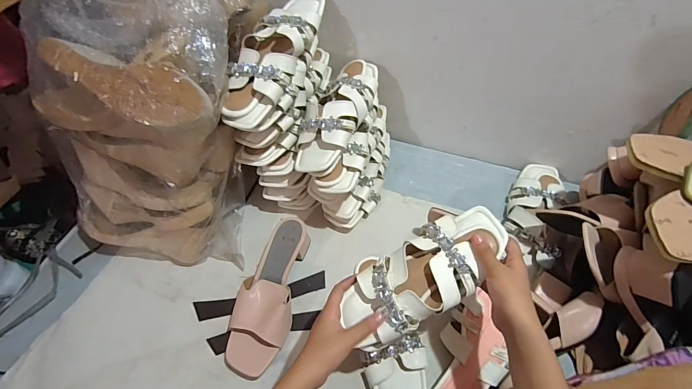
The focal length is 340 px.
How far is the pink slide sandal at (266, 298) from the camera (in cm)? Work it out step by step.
Opposite edges: (292, 217), (244, 377)
Actual size ≈ 27.1 cm
Size in pixels = √((292 − 244)² + (377 − 217)²) = 167 px
Distance from the camera = focal length × actual size / size in pixels = 340 × 27.1 / 167 = 55.2 cm
